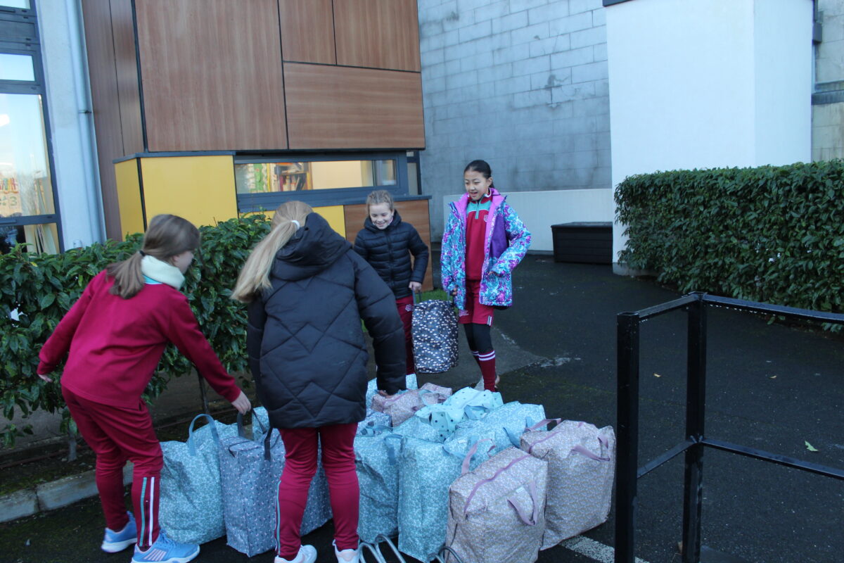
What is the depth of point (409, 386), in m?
4.371
